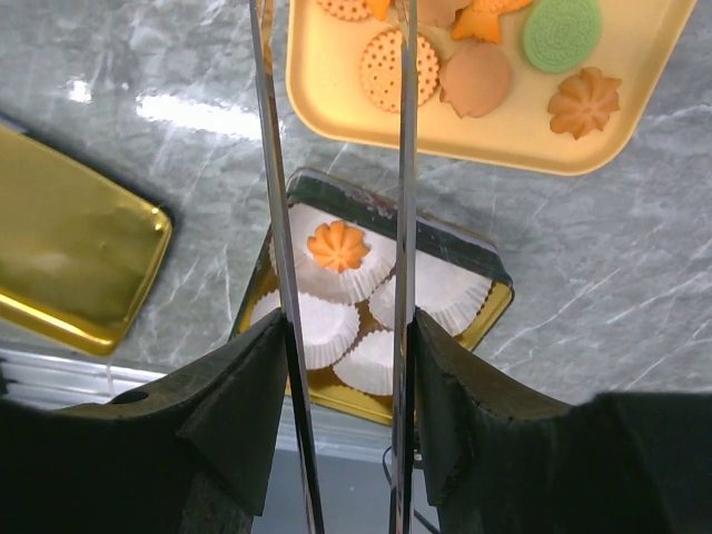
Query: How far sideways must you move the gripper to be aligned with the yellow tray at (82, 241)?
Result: 217 millimetres to the left
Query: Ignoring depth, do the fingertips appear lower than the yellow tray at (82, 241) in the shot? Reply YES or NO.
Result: YES
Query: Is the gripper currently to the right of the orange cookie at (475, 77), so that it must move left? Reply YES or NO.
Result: NO
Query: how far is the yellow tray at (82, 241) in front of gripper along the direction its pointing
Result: about 149 millimetres
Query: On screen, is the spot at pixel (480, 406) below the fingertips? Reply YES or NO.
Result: YES
